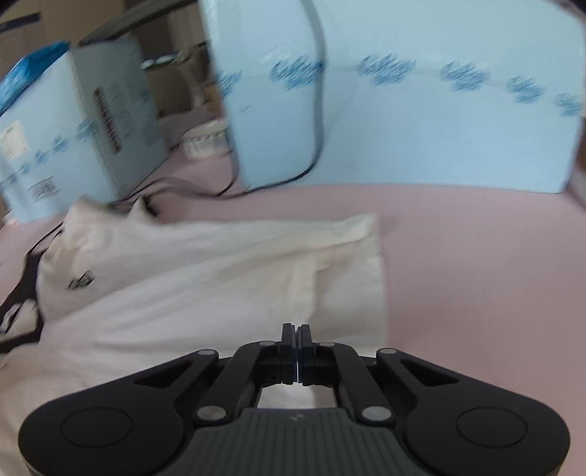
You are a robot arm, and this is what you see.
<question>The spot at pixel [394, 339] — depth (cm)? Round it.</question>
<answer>Around 17cm.</answer>
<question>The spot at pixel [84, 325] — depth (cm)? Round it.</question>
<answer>Around 21cm.</answer>
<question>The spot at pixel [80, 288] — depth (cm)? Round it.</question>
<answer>Around 26cm.</answer>
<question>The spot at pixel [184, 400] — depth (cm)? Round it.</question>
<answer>Around 6cm.</answer>
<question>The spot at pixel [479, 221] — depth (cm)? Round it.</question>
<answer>Around 25cm.</answer>
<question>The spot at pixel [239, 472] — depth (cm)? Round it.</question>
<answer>Around 4cm.</answer>
